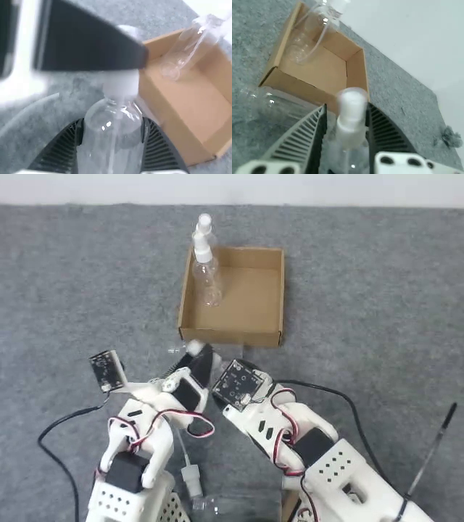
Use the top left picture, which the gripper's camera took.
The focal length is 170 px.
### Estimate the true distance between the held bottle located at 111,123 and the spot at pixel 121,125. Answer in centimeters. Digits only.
0.7

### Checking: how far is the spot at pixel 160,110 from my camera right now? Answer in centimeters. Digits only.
20.8

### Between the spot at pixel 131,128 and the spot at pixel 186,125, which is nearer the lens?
spot at pixel 131,128

